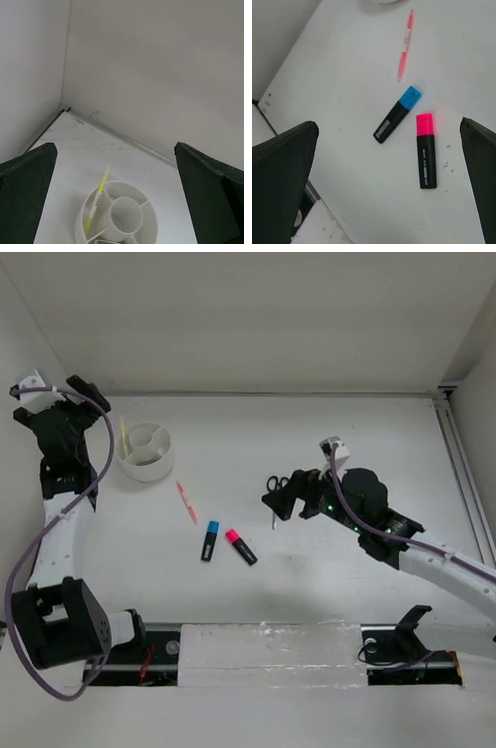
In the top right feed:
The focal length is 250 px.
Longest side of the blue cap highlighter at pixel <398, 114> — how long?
11 centimeters.
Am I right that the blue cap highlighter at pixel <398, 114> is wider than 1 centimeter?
yes
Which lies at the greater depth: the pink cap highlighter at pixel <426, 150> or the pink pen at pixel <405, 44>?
The pink pen is the more distant one.
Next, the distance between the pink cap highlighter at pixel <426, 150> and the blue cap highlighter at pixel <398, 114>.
About 8 centimeters.
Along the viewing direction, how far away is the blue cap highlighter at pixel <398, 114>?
It's roughly 40 centimeters from the lens.
